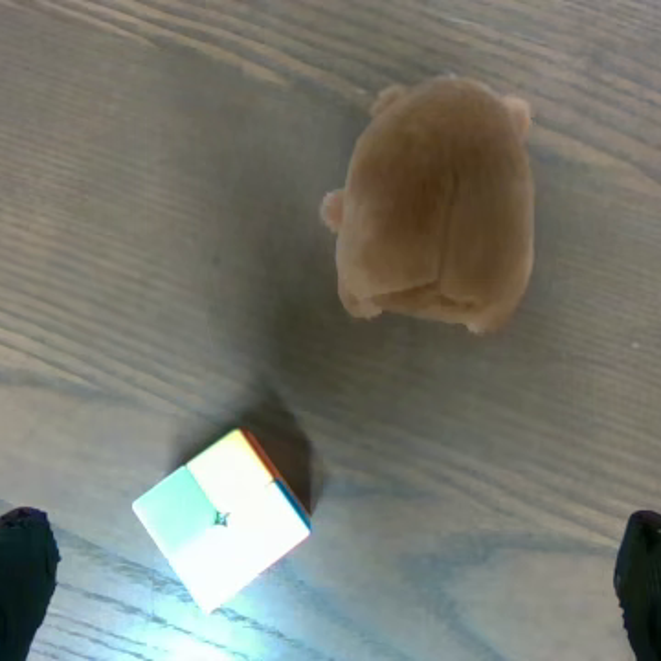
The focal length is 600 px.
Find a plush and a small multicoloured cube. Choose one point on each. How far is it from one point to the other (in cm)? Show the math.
Plush: pixel (426, 213), depth ≈ 22.7 cm
Small multicoloured cube: pixel (223, 515), depth ≈ 22.4 cm
Offset across the image ≈ 13.7 cm
Depth offset = 22.7 − 22.4 = 0.3 cm
Straight-line distance = √(offset across the image² + depth offset²) = √(13.7² + 0.3²) = 13.7 cm
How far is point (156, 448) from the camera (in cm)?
27.9
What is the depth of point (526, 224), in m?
0.240
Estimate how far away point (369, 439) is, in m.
0.283
